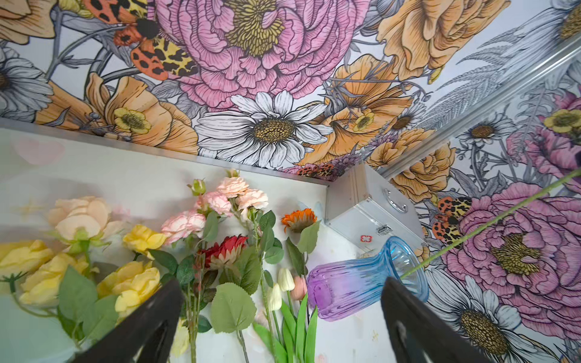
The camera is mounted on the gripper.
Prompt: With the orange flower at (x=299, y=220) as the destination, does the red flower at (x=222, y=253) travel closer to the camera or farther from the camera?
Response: farther

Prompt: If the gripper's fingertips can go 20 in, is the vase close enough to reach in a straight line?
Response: yes

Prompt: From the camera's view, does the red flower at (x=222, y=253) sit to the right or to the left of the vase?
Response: left

